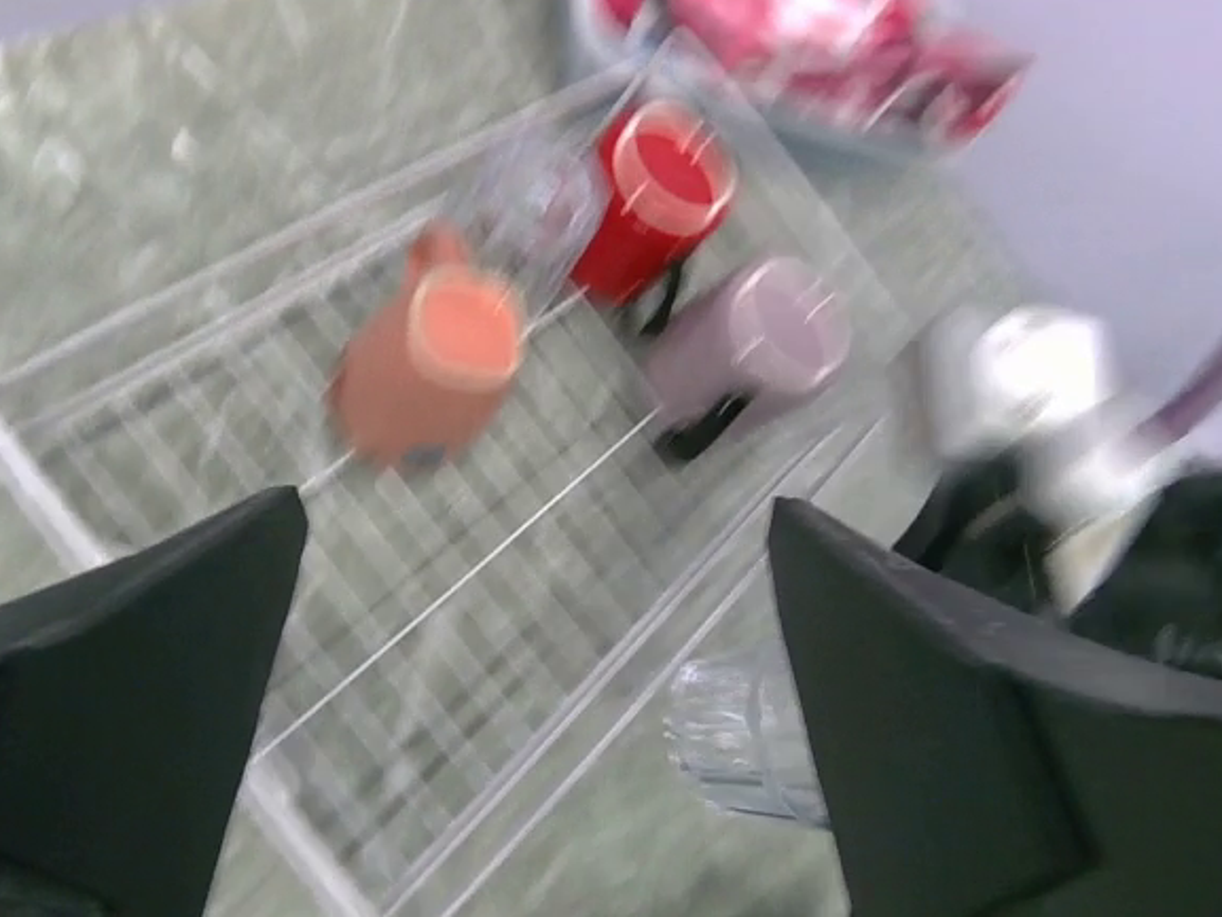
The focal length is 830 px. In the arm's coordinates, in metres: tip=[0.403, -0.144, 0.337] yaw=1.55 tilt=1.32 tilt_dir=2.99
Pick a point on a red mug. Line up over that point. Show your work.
Red mug: at (666, 164)
Where the gripper would land: (289, 673)
Gap right in the image ≈ 0.144 m
Gap up in the image ≈ 0.263 m
Image right, in the arm's axes = (cos(yaw), sin(yaw)) = (cos(1.55), sin(1.55)) = (0.021, 1.000)
Image up, in the arm's axes = (-sin(yaw), cos(yaw)) = (-1.000, 0.021)
Move = gap right · image right + gap up · image up = 0.144 · (0.021, 1.000) + 0.263 · (-1.000, 0.021) = (-0.260, 0.150) m
Goal = tip + move = (0.403, -0.144) + (-0.260, 0.150) = (0.143, 0.006) m
Length of the move = √((-0.260)² + 0.150²) = 0.300 m
Already lined up (within 0.02 m)? 0.300 ≥ 0.02, so no
